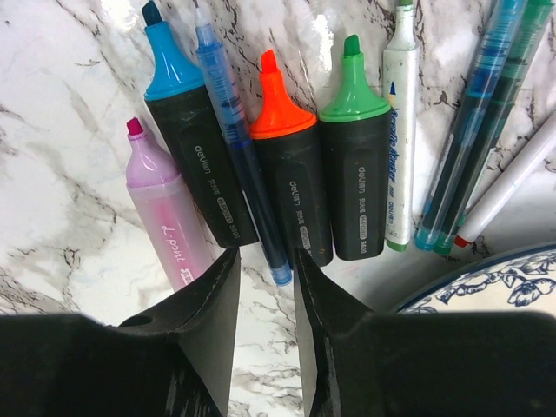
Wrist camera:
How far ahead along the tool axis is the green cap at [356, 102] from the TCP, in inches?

Around 1.0 inches forward.

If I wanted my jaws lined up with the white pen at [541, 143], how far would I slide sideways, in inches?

Approximately 4.6 inches to the right.

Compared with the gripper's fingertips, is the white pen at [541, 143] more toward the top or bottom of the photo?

The white pen at [541, 143] is closer to the top edge than the gripper's fingertips.

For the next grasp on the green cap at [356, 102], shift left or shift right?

Right, as far as I can tell.

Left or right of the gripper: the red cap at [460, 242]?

Confirmed: right.

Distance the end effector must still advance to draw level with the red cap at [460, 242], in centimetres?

Roughly 1.4 centimetres ahead of the tips.

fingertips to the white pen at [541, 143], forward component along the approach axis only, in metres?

It's 0.031 metres.

